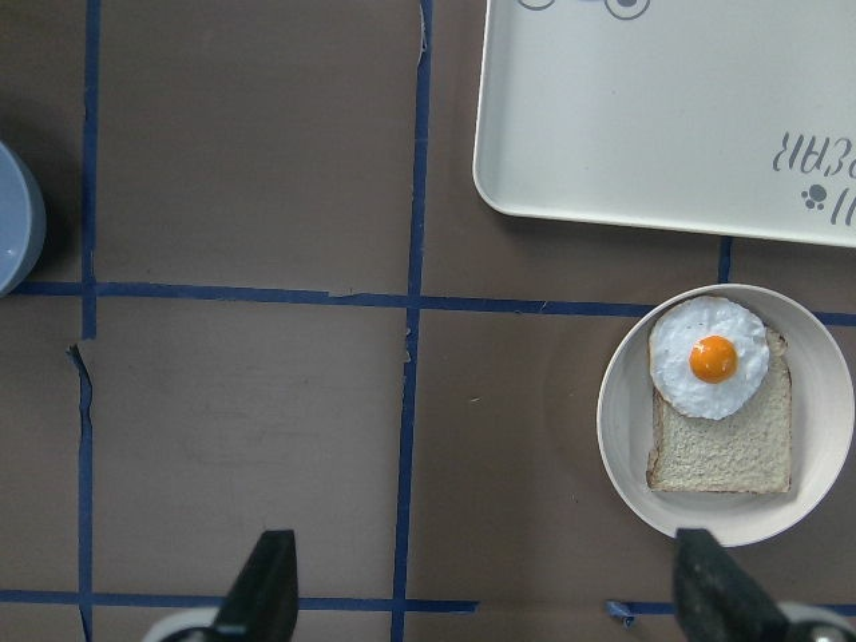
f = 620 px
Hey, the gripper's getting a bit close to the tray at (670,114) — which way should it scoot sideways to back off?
left
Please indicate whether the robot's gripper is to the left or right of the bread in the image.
left
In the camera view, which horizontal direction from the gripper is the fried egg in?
right
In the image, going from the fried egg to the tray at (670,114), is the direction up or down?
up
